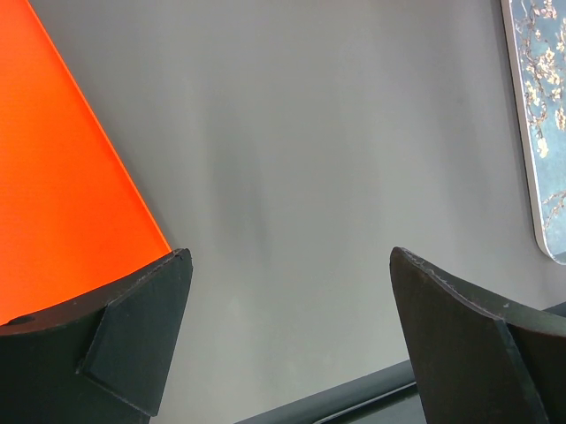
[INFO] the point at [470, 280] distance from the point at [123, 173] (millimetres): 392
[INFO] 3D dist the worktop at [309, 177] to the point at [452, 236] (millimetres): 192
